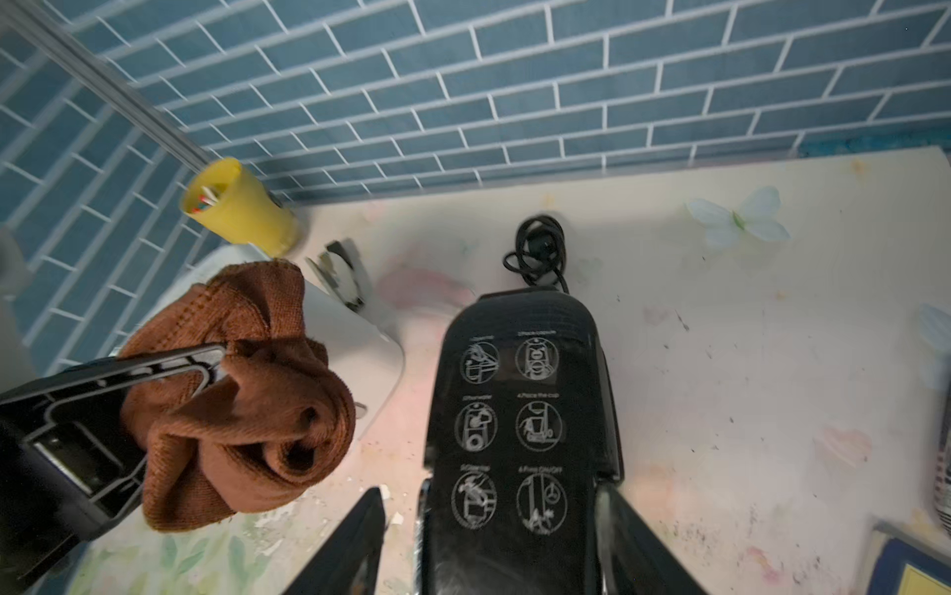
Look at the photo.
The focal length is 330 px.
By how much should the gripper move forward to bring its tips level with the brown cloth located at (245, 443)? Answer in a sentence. The brown cloth located at (245, 443) lies ahead of the gripper tips, along the gripper axis, by 1.8 in.
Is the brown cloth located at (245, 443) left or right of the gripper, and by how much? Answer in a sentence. To line the gripper up with the brown cloth located at (245, 443), it needs to move 4.2 in left.
